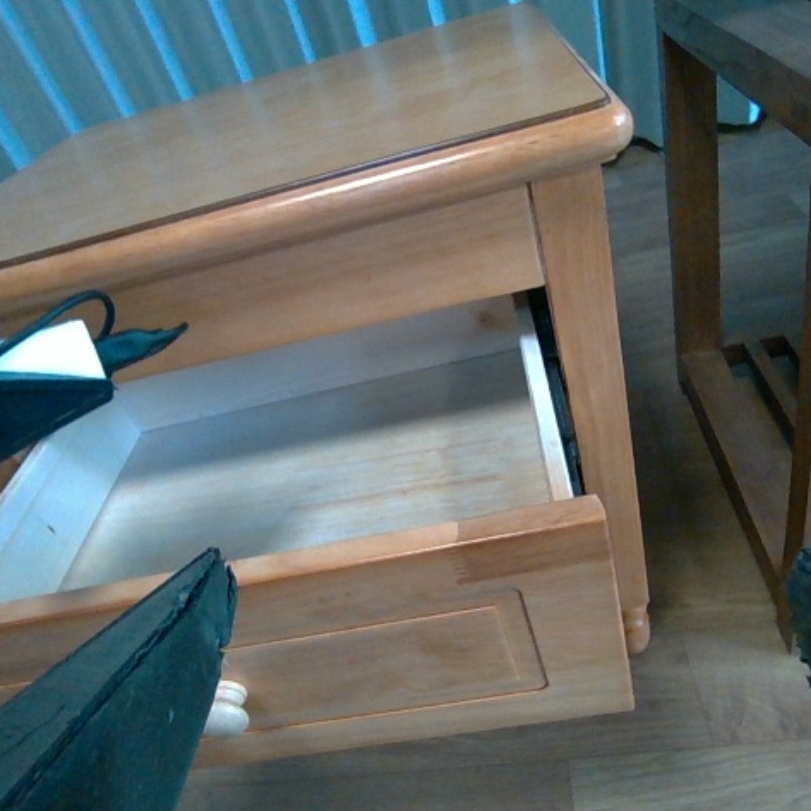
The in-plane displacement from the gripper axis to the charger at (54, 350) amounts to 0.17 meters left and 0.05 meters down.
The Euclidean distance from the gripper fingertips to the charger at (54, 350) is 0.25 meters.
